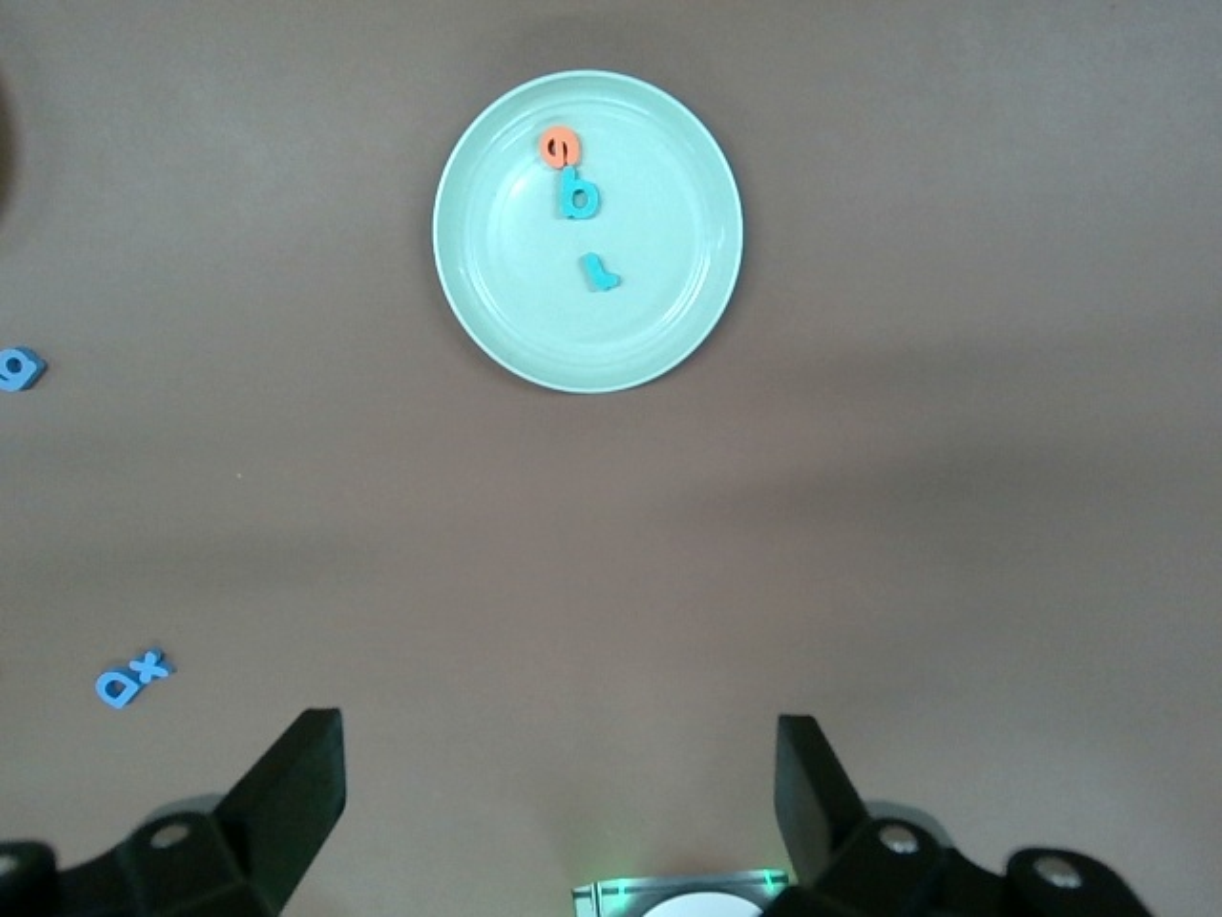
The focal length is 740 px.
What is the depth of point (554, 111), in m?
0.463
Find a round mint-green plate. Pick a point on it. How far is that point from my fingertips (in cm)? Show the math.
Where the fingertips would meet: at (567, 730), depth ≈ 16.4 cm
Round mint-green plate: at (663, 230), depth ≈ 49.1 cm
Forward = object depth - fingertip depth = 49.1 - 16.4 = 32.7 cm
Right of the fingertips ≈ 4.2 cm
Down from the fingertips ≈ -21.3 cm
Distance = sqrt(forward^2 + right^2 + down^2) = sqrt(32.7^2 + 4.2^2 + (-21.3)^2) = 39.3 cm
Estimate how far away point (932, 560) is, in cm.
57.4
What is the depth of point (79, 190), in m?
0.482
